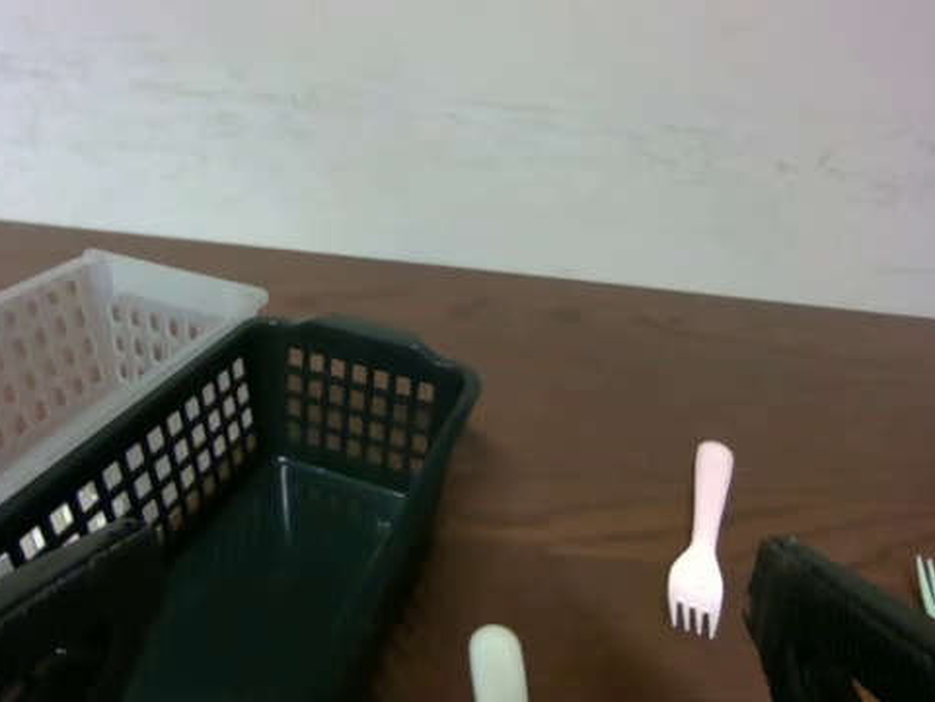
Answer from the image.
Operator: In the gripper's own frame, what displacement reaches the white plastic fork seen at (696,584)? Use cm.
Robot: Using the gripper's own axes, the move from the fingertips to the white plastic fork seen at (696,584) is 11.9 centimetres to the right, 16.1 centimetres down and 16.1 centimetres forward.
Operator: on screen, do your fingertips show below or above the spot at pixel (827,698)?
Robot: The fingertips appear above the spot at pixel (827,698) in the photo.
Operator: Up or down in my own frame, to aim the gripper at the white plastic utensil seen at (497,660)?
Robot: In the end effector's frame, pointing straight at the white plastic utensil seen at (497,660) requires the gripper to move down.
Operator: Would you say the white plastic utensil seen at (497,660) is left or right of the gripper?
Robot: The lateral correction needed for the white plastic utensil seen at (497,660) is to the right.
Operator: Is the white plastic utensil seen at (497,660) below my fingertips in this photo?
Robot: Yes.
